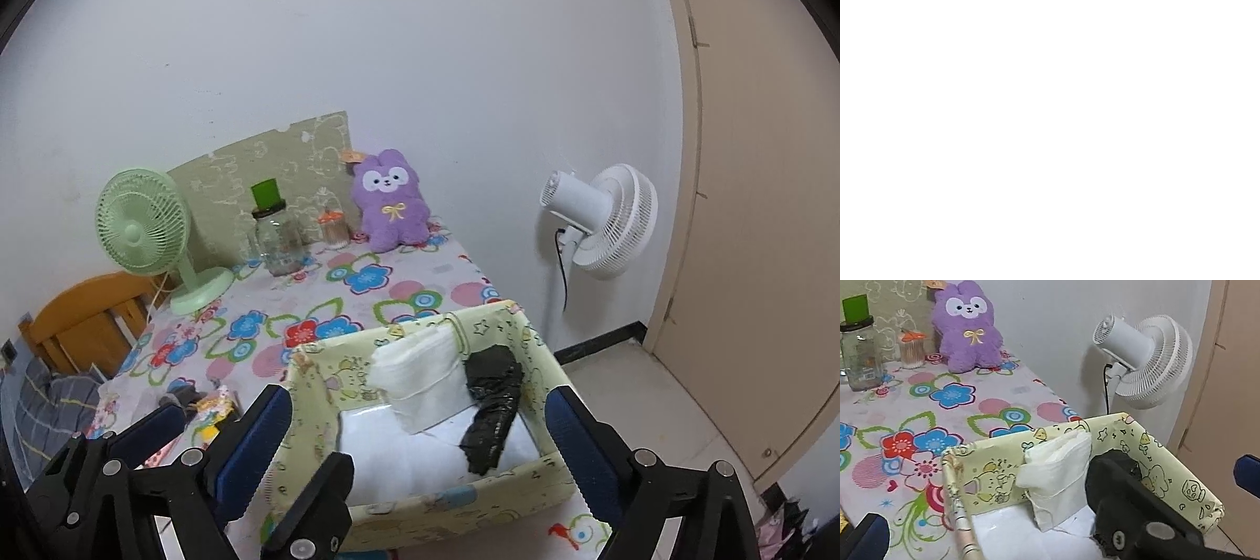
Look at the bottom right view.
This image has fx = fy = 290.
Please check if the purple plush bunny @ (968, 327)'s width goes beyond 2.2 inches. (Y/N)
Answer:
Y
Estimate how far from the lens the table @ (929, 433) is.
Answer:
About 16.7 inches
